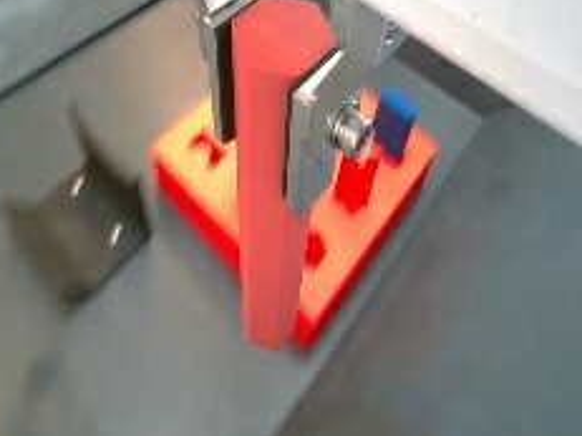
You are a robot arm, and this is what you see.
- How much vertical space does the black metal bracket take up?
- approximately 49 mm
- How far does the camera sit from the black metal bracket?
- approximately 432 mm
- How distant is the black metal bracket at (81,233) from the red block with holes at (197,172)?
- approximately 140 mm
